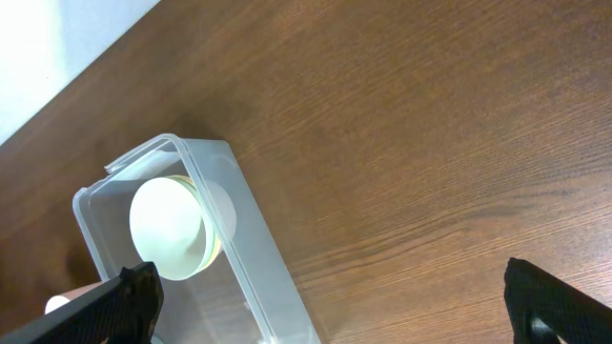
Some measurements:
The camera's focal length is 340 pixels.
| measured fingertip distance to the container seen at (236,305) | 415 millimetres |
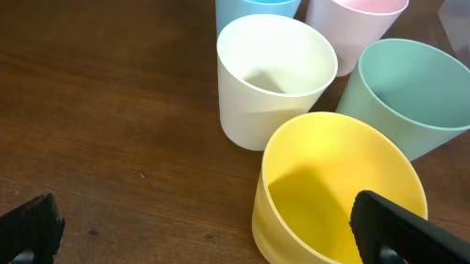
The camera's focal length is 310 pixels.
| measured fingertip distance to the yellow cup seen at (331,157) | 116 millimetres |
